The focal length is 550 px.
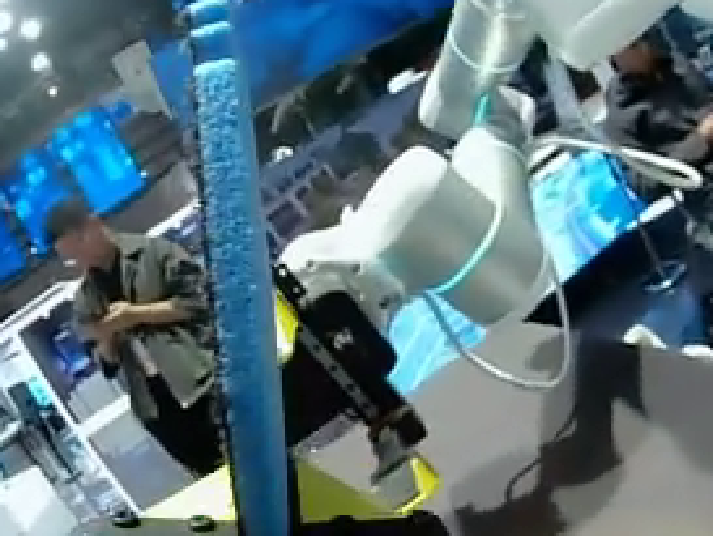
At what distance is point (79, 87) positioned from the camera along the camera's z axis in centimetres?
546.9

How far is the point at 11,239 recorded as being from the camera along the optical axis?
5.36 meters

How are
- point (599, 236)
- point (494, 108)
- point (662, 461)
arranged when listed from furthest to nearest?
point (599, 236)
point (494, 108)
point (662, 461)

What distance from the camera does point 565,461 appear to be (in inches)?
22.86

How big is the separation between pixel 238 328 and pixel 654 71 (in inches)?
71.56

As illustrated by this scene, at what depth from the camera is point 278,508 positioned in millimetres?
76

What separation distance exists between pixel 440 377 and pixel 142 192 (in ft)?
16.91

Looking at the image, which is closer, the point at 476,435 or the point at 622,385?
the point at 622,385

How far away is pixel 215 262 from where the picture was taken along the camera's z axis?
0.240 ft

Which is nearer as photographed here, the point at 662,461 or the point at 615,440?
the point at 662,461

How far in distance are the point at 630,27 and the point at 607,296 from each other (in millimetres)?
2474

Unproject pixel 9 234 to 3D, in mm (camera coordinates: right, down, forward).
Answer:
(-3896, -382, 5352)

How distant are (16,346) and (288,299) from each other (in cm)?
613.2

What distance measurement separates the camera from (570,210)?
2.65m

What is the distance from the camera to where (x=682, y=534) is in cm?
37.0

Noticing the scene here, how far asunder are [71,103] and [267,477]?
257.84 inches

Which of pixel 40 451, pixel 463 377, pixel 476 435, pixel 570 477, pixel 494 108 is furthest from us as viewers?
pixel 40 451

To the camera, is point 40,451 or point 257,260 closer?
point 257,260

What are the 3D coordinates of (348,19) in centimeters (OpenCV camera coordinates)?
(-2.2, -137.9, 286.6)

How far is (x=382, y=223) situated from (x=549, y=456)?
375 mm

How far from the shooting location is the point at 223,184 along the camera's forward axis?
7.3cm

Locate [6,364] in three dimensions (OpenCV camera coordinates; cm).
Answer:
(-383.3, 109.1, 516.4)

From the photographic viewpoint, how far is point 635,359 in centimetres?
67.5
